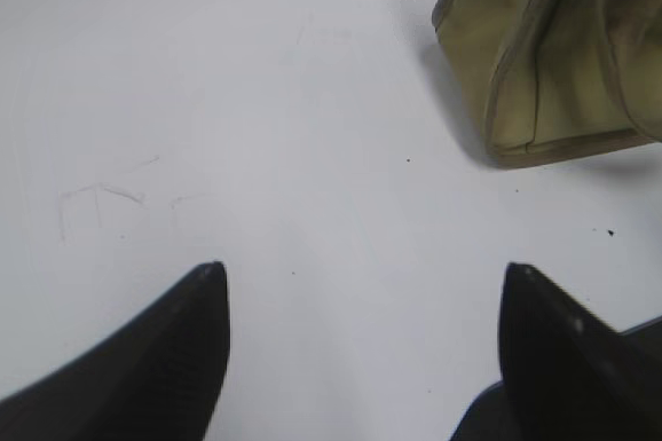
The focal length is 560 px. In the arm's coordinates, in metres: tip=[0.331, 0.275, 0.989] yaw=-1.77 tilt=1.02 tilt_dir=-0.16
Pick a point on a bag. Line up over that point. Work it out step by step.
Bag: at (576, 12)
Going straight down, the gripper lands: below the picture
Gap right in the picture ≈ 0.100 m
Gap up in the picture ≈ 0.175 m
Picture right, in the arm's axes = (cos(yaw), sin(yaw)) = (cos(-1.77), sin(-1.77)) = (-0.198, -0.980)
Picture up, in the arm's axes = (-sin(yaw), cos(yaw)) = (0.980, -0.198)
Move = gap right × picture right + gap up × picture up = 0.100 × (-0.198, -0.980) + 0.175 × (0.980, -0.198) = (0.152, -0.133) m
Target = tip + move = (0.331, 0.275) + (0.152, -0.133) = (0.483, 0.142) m
Distance to move = √(0.152² + (-0.133)²) = 0.202 m
Already lined up (within 0.02 m)? 0.202 ≥ 0.02, so no
